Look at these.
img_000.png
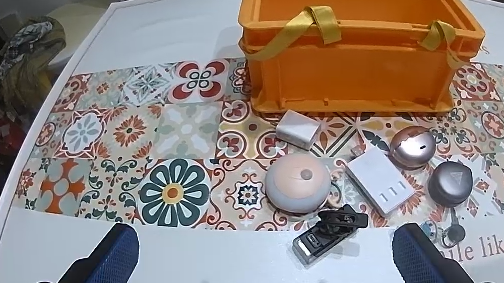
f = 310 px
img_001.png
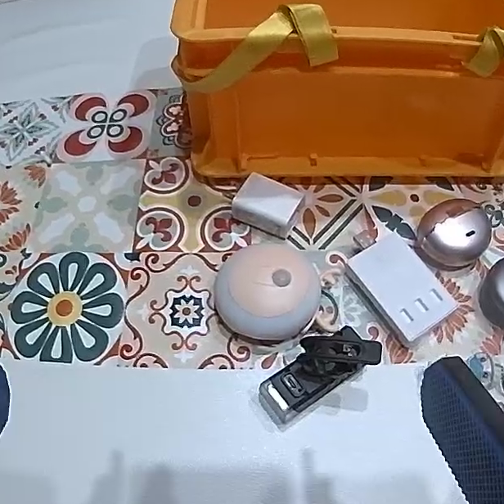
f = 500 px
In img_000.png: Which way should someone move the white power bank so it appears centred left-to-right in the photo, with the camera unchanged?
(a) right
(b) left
(b) left
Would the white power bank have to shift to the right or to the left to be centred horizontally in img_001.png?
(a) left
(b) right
(a) left
